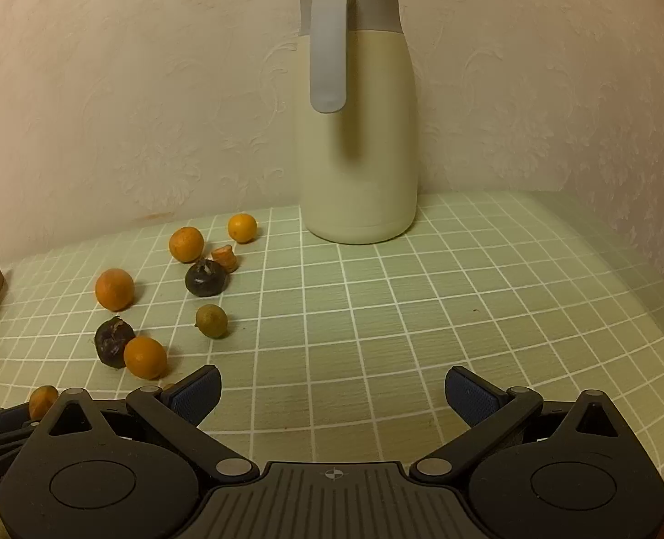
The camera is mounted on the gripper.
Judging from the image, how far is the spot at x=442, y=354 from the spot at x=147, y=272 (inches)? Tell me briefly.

The straight-line distance between the spot at x=442, y=354 and the spot at x=147, y=272 is 12.1 inches.

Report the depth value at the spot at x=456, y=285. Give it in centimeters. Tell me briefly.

The camera sees the spot at x=456, y=285 at a depth of 29.0 centimeters.

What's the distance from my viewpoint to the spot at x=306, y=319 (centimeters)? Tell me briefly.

Measured from the camera, the spot at x=306, y=319 is 26.7 centimeters away.

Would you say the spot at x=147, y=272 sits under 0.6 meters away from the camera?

yes

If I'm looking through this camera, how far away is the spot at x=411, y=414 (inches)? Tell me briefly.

From where the picture was taken, the spot at x=411, y=414 is about 7.6 inches away.

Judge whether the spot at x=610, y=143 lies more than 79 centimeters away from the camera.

no

